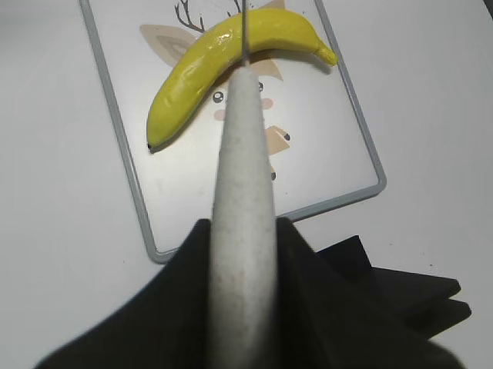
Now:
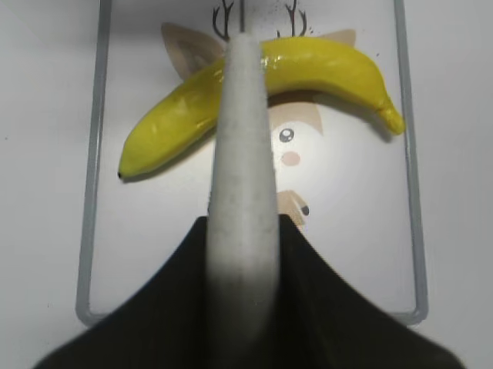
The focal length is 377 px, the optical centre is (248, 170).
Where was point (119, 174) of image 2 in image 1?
[148, 146]
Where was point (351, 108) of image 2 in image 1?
[297, 56]
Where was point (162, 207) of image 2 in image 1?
[185, 163]
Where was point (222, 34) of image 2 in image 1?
[187, 23]
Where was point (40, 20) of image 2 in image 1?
[38, 47]
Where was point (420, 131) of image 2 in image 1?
[347, 60]
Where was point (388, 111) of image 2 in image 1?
[323, 50]
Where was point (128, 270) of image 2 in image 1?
[175, 213]
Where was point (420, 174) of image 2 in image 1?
[356, 90]
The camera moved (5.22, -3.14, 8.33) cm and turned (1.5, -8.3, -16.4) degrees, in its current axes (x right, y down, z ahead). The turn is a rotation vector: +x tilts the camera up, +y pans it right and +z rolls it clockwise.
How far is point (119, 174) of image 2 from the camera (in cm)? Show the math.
In image 1: (148, 146)
Lens distortion: small
Corrected for the turn = (148, 146) rotated by (-1.5, 8.3, 16.4) degrees = (213, 137)
Shift in x = 213 - 119 = 94 px
Pixels from centre = 213 - 248 = -35 px
Depth = (focal length * move right - pixels from centre * move ahead) / shift = (377 * 5.22 - (-35) * 8.33) / 94 = (1967.94 - (-291.55)) / 94 = 2259.49 / 94 = 24.0 cm
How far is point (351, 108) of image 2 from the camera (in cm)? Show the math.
In image 1: (297, 56)
Lens distortion: small
Corrected for the turn = (297, 56) rotated by (-1.5, 8.3, 16.4) degrees = (383, 90)
Shift in x = 383 - 351 = 32 px
Pixels from centre = 383 - 248 = 135 px
Depth = (focal length * move right - pixels from centre * move ahead) / shift = (377 * 5.22 - 135 * 8.33) / 32 = (1967.94 - 1124.55) / 32 = 843.39 / 32 = 26.4 cm
